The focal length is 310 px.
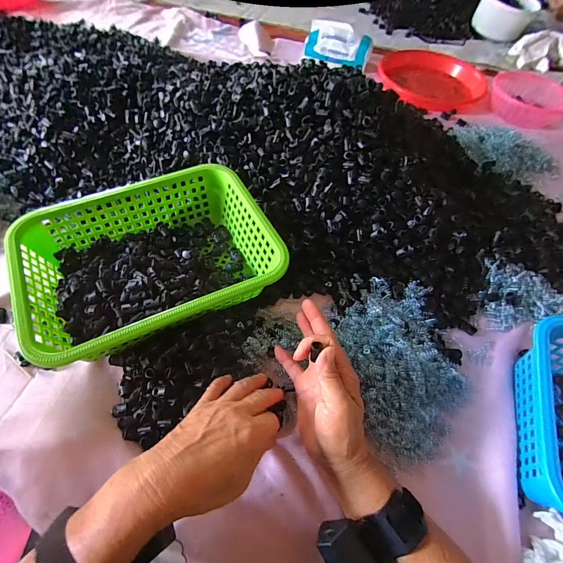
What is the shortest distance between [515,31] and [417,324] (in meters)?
1.113

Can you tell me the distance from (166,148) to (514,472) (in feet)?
1.990

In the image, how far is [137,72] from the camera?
0.542 meters

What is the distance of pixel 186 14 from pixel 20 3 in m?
0.486

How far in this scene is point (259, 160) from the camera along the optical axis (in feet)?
1.498

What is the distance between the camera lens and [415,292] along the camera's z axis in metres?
0.439

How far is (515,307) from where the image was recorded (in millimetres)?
462

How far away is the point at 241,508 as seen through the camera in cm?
28.0

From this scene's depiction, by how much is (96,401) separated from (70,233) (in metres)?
0.228

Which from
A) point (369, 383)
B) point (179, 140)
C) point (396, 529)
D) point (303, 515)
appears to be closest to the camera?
point (396, 529)

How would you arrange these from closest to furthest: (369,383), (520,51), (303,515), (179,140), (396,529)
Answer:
1. (396,529)
2. (303,515)
3. (369,383)
4. (179,140)
5. (520,51)

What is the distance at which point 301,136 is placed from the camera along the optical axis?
1.490ft

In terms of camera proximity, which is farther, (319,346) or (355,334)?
(355,334)

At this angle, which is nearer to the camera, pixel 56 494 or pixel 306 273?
pixel 56 494

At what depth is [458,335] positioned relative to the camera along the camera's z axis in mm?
442

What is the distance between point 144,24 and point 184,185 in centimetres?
78.4

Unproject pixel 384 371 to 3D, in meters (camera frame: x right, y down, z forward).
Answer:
(0.119, 0.108, 0.367)

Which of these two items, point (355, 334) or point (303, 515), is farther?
point (355, 334)

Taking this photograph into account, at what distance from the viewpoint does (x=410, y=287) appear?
44.1 centimetres

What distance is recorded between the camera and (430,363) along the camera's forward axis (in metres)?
0.383

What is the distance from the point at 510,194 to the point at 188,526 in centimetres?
70.6

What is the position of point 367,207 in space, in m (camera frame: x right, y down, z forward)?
(0.116, -0.100, 0.454)

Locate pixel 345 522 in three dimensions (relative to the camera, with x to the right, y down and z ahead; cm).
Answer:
(5.3, 20.4, 24.8)
